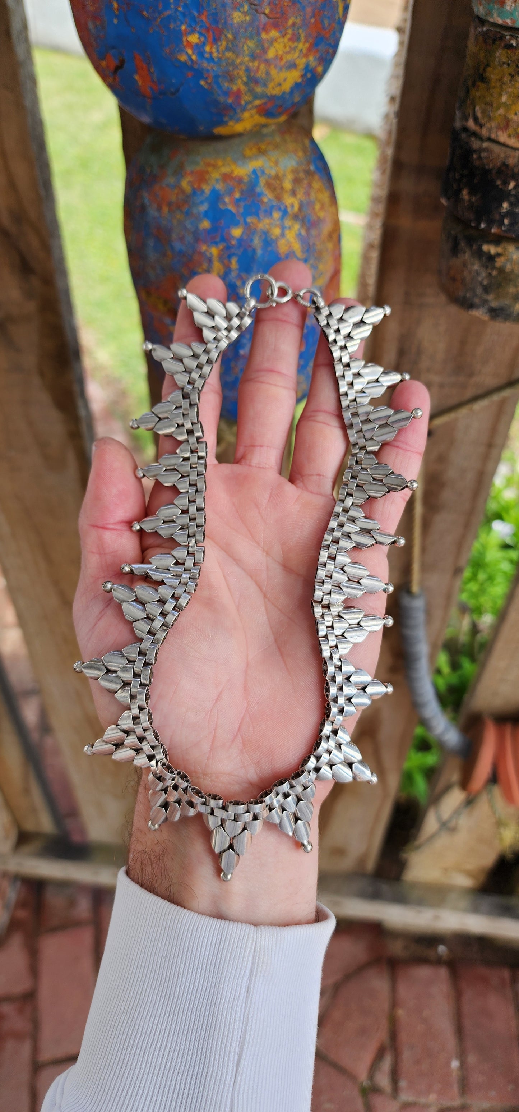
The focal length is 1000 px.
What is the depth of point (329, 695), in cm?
31.8
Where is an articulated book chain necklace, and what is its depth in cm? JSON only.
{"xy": [190, 559], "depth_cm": 32.8}
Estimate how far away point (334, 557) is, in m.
0.324
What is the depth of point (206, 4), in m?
0.249
